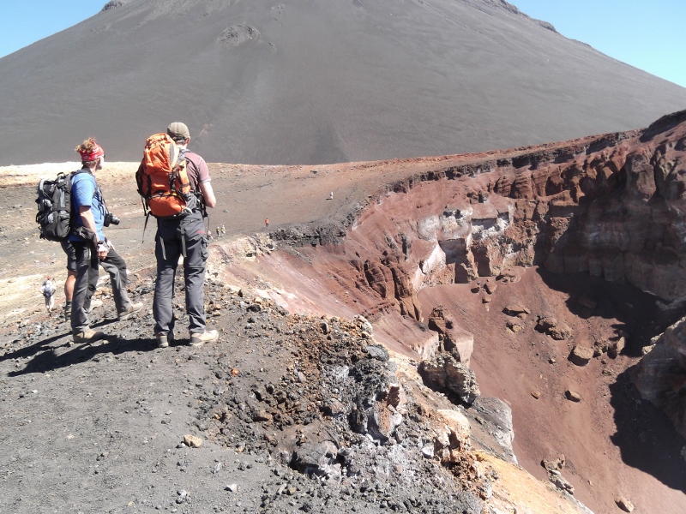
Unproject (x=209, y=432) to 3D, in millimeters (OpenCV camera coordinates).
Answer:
(-979, 1287, 3732)

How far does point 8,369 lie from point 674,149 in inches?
693

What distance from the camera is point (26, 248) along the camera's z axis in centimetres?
1222

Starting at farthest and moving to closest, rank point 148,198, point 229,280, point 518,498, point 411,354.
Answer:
point 411,354 > point 229,280 > point 518,498 > point 148,198

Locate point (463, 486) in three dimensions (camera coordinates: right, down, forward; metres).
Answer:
(1.04, 1.98, 4.38)

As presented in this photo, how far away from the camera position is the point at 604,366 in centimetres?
1505

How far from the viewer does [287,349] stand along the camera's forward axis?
481 centimetres

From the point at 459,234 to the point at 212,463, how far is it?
542 inches

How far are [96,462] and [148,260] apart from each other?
6094 mm

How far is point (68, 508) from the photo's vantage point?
283 cm

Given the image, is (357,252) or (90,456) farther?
(357,252)

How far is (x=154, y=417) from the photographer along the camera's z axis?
3676mm

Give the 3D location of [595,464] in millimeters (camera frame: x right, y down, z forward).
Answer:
(6192, 5099, 12469)

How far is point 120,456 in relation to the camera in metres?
3.29

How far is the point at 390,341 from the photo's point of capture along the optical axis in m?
11.1

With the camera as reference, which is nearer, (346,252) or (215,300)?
(215,300)

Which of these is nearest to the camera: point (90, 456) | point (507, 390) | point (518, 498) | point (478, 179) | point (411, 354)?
point (90, 456)

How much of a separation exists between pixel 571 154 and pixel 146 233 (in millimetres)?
13914

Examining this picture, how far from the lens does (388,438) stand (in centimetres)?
418

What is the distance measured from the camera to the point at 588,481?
12.0 metres

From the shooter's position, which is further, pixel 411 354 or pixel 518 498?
pixel 411 354

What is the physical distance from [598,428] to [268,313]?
1169 cm

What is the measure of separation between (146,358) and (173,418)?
92cm
